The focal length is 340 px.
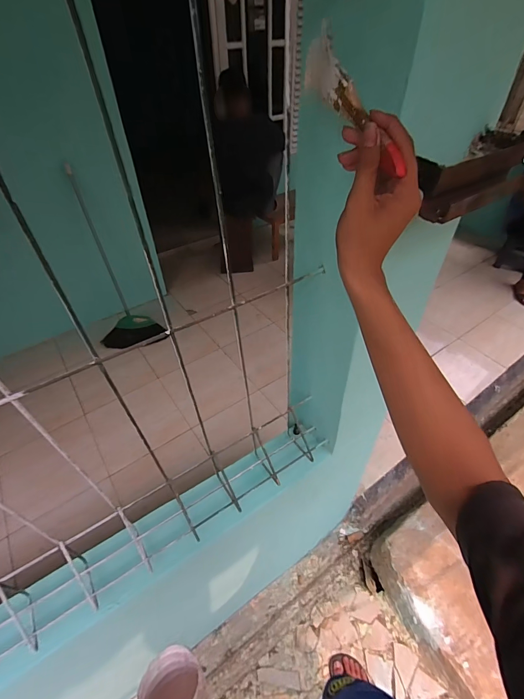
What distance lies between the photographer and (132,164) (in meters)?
1.90

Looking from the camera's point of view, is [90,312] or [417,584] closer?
[417,584]

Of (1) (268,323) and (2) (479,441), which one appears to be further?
(1) (268,323)

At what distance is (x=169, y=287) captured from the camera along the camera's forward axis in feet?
8.27

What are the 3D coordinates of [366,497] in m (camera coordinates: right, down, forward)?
(0.469, 0.662, 1.502)

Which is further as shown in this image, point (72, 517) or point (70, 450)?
point (70, 450)

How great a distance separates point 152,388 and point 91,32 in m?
1.58

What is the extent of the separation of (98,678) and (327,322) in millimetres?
1050

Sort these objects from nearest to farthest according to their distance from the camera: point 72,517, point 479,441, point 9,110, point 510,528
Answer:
1. point 510,528
2. point 479,441
3. point 72,517
4. point 9,110

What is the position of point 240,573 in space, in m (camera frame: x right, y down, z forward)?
(-0.069, 0.703, 1.056)

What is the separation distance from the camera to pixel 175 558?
702 millimetres

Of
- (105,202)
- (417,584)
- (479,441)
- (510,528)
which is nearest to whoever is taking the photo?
(510,528)

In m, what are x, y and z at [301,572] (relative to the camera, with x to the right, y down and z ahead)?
(0.160, 0.914, 1.375)

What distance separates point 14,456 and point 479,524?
77.78 inches

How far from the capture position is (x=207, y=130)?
347 millimetres

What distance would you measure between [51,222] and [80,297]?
454 mm

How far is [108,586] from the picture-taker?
0.64 meters

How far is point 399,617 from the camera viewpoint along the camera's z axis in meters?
1.25

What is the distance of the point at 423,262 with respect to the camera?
638 mm

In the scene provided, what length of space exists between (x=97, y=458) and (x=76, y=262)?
1.19 m

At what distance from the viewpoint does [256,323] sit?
93.01 inches

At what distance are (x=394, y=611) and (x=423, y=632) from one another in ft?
0.37

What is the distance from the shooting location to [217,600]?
40.36 inches
